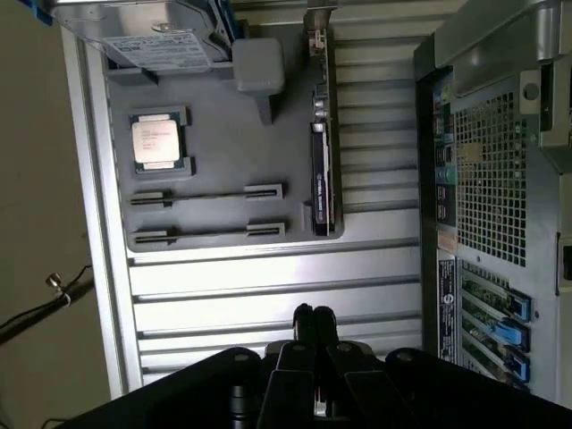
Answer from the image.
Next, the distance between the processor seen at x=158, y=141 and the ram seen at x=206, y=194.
around 6.4 cm
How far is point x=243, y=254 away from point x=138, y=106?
around 17.4 cm
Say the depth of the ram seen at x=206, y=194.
around 34.1 cm
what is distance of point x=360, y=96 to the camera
around 34.5 cm
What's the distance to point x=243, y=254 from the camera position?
around 36.2 cm
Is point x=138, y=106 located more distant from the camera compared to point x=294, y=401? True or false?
true
